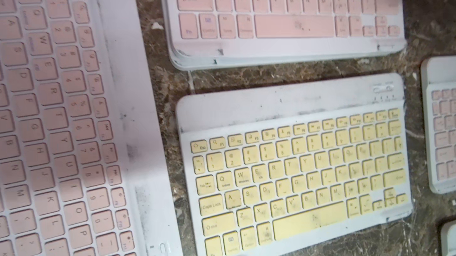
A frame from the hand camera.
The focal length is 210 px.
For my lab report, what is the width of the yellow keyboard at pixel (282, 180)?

0.104 meters

